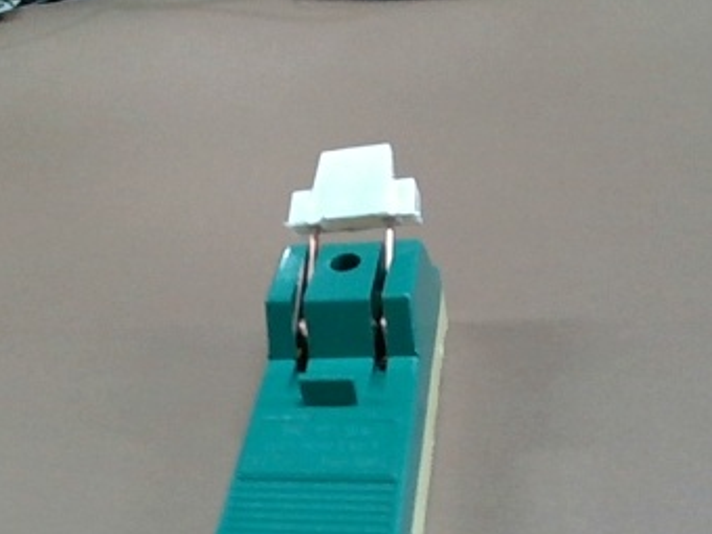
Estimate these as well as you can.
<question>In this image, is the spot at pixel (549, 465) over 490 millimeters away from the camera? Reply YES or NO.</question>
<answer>NO</answer>
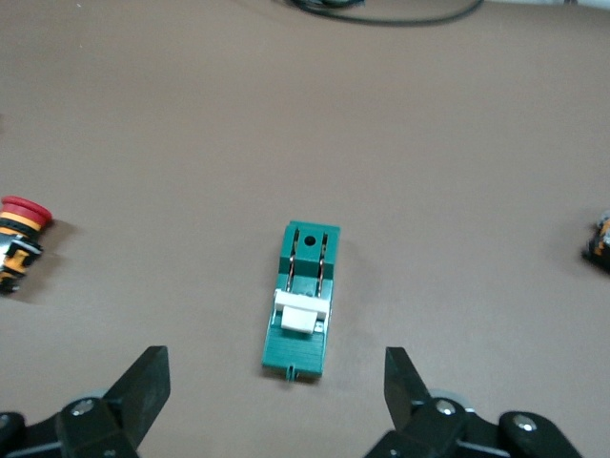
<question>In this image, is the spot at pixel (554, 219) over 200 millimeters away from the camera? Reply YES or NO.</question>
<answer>YES</answer>
